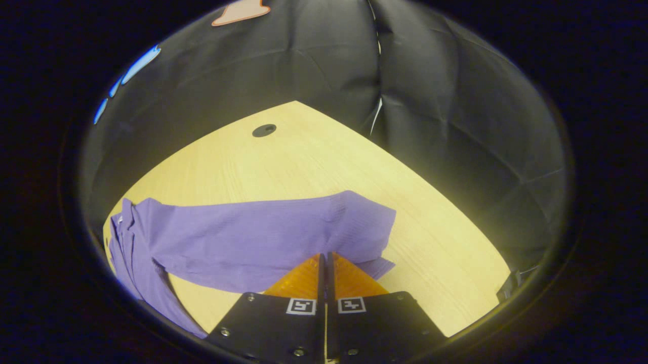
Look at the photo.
1. Is the garment at pixel x=253, y=242 more distant from the camera than 3in? True or false?
True
2. Is pixel x=370, y=124 more distant from the camera than 8in? True or false?
True
3. Is pixel x=266, y=105 more distant from the camera than 25in? True or false?
False
4. Is pixel x=434, y=136 more distant from the camera than 30in? True or false?
False
